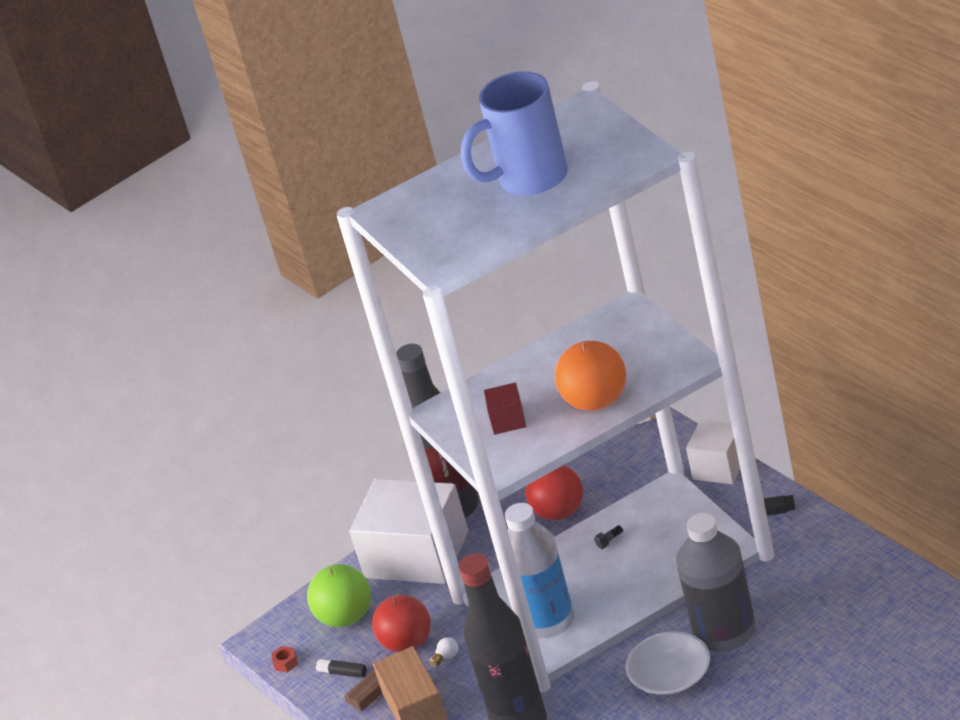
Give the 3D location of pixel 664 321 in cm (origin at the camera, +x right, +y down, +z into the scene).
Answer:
(19.6, -4.1, 298.6)

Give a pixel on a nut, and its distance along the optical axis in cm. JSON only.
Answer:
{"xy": [282, 655], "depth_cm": 311.0}

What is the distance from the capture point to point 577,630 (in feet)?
9.956

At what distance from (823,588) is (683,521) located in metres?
0.192

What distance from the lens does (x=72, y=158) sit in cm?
526.8

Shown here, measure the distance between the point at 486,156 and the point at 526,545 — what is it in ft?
1.400

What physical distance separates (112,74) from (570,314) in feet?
3.527

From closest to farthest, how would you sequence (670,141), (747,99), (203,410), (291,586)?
(747,99) → (291,586) → (203,410) → (670,141)

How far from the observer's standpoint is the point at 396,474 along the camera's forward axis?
452.9cm

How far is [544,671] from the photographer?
9.764ft

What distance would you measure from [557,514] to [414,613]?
0.222 m

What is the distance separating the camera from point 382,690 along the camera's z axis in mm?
3023

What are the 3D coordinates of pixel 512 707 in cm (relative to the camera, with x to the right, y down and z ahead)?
(3.4, 36.0, 291.0)

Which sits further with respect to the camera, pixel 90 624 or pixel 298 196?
pixel 298 196

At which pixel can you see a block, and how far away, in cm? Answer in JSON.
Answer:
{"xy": [409, 687], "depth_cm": 296.6}

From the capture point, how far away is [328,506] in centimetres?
450.3

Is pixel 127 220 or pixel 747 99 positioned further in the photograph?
pixel 127 220

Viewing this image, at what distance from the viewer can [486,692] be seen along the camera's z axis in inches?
114.43

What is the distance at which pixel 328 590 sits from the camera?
3.094m
